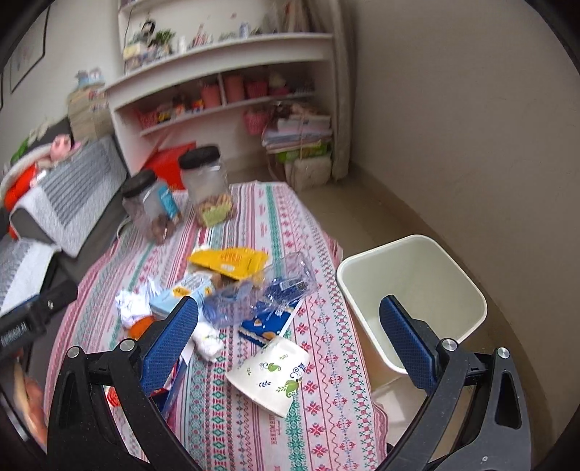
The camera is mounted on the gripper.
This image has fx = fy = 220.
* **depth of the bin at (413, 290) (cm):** 49
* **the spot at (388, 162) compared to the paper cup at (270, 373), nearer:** paper cup at (270, 373)
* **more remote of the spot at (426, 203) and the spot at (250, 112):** spot at (250, 112)
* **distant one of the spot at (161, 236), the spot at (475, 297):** spot at (161, 236)
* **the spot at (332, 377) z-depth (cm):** 24
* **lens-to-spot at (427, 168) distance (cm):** 64
